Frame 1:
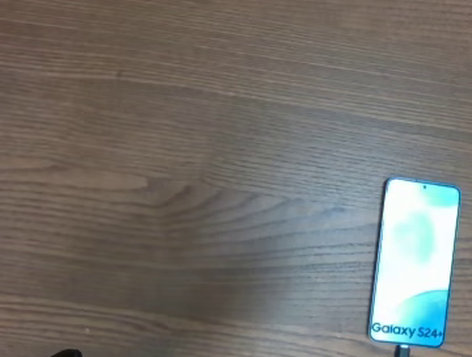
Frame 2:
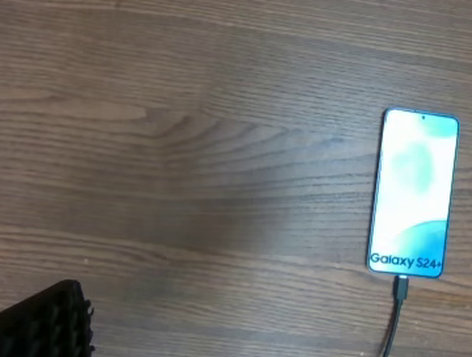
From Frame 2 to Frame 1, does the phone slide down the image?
yes

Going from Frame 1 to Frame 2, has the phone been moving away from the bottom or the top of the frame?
the bottom

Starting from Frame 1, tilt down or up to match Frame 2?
down

